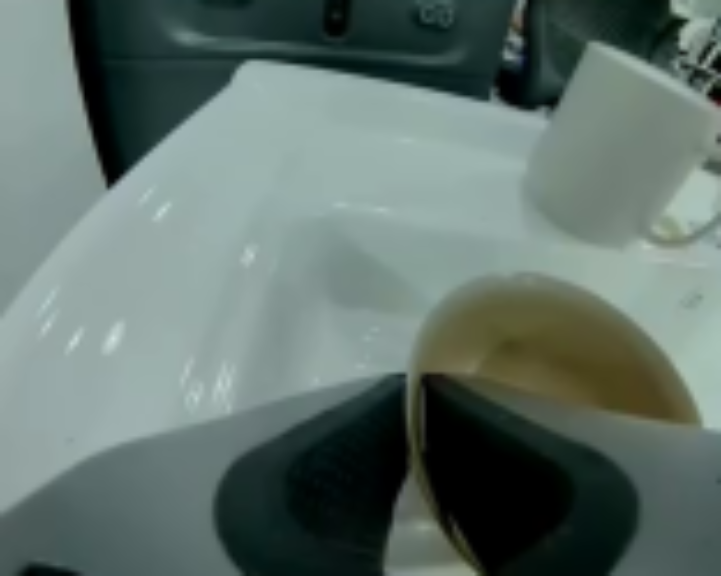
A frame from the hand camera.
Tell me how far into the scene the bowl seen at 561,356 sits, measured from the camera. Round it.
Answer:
Depth: 13 cm.
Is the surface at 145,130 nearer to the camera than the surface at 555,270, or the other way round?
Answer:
The surface at 555,270 is in front.
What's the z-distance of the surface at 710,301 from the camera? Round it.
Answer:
I'd estimate 18 cm.
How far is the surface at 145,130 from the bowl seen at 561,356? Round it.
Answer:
It comes to 46 cm.
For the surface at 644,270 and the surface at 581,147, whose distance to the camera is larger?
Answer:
The surface at 644,270 is more distant.
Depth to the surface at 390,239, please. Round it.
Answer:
15 cm from the camera.
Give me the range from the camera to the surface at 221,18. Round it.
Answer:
About 27 cm.
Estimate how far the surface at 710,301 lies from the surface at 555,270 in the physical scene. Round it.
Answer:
Straight line: 15 cm.
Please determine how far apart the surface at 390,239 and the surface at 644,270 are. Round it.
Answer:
About 17 cm apart.
